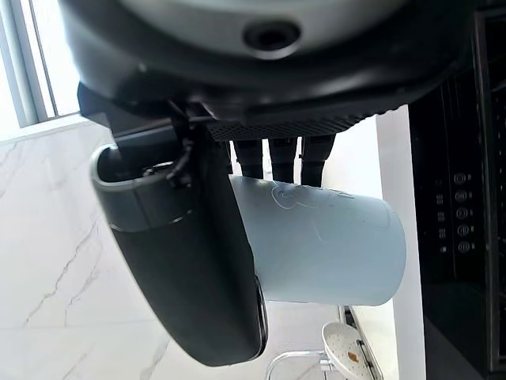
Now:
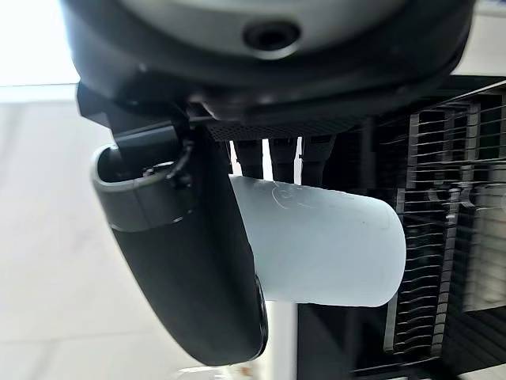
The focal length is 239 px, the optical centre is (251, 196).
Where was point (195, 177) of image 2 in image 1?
on the gripper
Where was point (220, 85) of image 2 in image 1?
on the gripper
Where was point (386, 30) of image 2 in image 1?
on the gripper
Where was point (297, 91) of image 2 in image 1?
on the gripper
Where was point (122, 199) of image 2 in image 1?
on the gripper
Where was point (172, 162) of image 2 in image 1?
on the gripper
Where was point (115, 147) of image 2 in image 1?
on the gripper
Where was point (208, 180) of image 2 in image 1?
on the gripper
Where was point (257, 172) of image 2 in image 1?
on the gripper
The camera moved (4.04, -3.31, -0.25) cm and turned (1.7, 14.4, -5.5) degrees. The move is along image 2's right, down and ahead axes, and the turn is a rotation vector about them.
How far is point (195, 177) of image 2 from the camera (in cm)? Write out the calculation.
Same point in image 1: it moves with the camera, so can't triangulate
Depth by eye ≈ 6.1 cm
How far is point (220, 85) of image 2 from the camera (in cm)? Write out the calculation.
Same point in image 1: it moves with the camera, so can't triangulate
Depth by eye ≈ 5.1 cm
